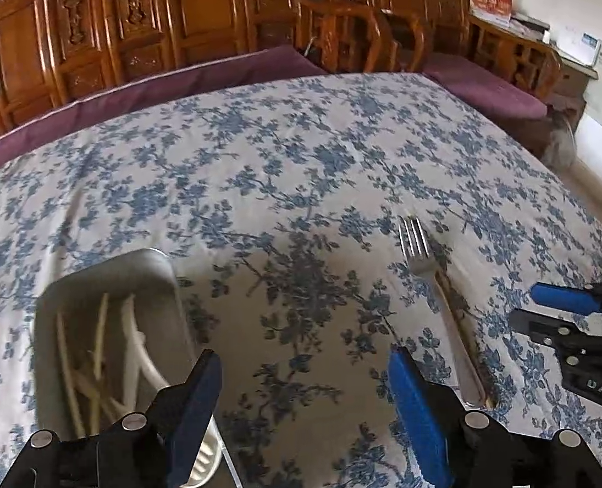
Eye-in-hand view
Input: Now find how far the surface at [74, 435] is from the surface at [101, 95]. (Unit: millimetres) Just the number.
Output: 1070
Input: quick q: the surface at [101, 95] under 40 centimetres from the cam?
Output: no
